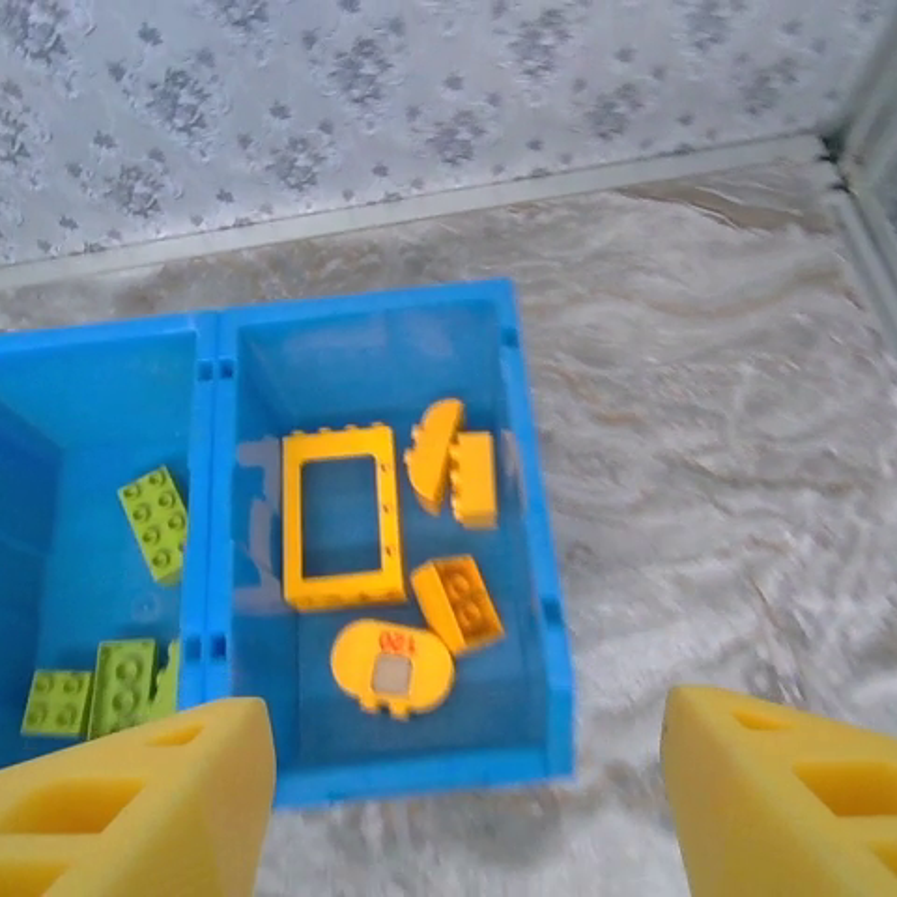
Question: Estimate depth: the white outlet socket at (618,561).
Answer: not in the image

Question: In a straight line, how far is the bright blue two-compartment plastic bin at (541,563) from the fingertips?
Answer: 225 mm

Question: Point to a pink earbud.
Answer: not in view

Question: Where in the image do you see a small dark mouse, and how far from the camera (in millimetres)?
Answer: not in the image

